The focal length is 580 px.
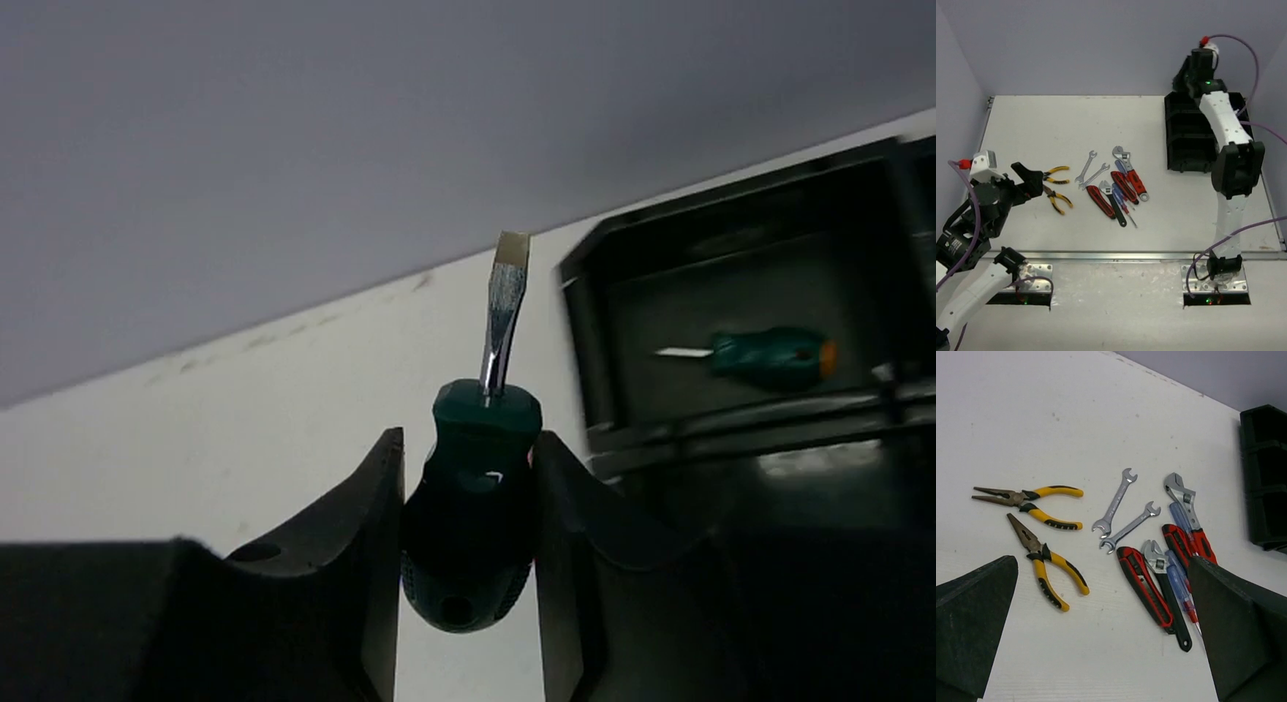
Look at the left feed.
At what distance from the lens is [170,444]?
483mm

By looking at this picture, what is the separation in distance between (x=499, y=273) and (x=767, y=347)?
0.222 m

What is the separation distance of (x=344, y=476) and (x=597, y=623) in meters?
0.373

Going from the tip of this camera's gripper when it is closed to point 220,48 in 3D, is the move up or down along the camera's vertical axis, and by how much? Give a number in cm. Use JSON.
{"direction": "up", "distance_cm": 14.1}

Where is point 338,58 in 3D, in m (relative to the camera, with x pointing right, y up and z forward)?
(-0.055, 0.120, 0.232)

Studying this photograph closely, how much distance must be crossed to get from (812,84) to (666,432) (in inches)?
7.76

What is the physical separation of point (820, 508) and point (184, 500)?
17.94 inches

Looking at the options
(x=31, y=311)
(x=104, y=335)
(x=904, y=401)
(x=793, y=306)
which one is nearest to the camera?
(x=904, y=401)

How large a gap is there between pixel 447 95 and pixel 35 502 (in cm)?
54.0

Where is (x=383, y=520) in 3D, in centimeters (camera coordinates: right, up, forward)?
(-1.6, -2.9, 10.1)

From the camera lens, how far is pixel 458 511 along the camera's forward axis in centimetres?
12.4

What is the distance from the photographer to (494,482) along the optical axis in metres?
0.126

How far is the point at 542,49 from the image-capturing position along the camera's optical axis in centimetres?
24.4

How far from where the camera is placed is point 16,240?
30.7 cm

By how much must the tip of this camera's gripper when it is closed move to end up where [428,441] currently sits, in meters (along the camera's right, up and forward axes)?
(-0.030, -0.036, 0.252)

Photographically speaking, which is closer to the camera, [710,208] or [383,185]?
[710,208]

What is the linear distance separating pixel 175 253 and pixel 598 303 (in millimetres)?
257

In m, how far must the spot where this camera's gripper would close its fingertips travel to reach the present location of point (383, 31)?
0.169

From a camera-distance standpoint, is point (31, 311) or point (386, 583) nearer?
point (386, 583)

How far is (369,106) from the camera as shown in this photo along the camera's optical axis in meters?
0.258

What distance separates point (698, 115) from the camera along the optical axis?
30.3 centimetres

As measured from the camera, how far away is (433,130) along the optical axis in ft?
0.917

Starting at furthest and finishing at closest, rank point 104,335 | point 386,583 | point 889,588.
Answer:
point 104,335 > point 386,583 > point 889,588

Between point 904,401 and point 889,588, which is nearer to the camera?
point 889,588

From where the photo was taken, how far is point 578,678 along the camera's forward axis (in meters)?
0.080

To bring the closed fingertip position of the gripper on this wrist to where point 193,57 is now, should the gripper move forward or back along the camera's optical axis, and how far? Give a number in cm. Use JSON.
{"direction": "forward", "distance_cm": 7.2}

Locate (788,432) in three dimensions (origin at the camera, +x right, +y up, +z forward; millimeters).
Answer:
(139, -34, 253)
